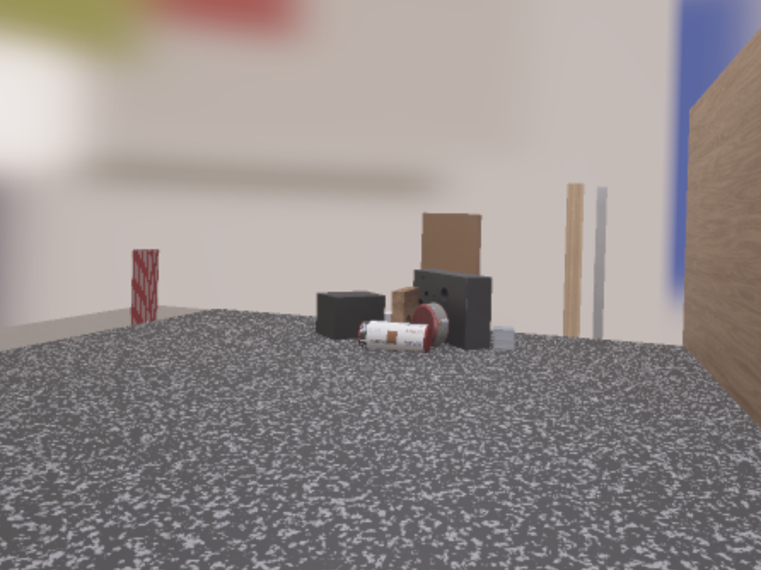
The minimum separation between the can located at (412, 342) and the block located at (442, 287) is 67 millimetres.
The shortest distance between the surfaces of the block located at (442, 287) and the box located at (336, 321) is 84 millimetres.
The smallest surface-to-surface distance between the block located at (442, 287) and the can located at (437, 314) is 24 millimetres.
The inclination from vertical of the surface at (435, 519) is 90 deg.
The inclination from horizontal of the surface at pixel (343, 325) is 90 deg.
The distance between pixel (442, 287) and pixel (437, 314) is 92 millimetres.
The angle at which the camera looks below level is 5 deg.
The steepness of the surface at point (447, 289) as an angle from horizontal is 85 deg.
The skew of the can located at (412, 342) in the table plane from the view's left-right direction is 18 deg.
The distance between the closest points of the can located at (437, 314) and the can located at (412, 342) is 10 millimetres.
